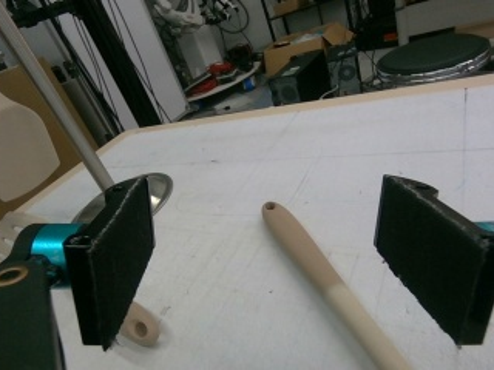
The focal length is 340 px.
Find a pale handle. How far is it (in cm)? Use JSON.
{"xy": [297, 242], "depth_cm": 24.0}
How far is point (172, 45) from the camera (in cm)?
324.5
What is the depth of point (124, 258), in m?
0.08
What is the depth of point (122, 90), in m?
1.53
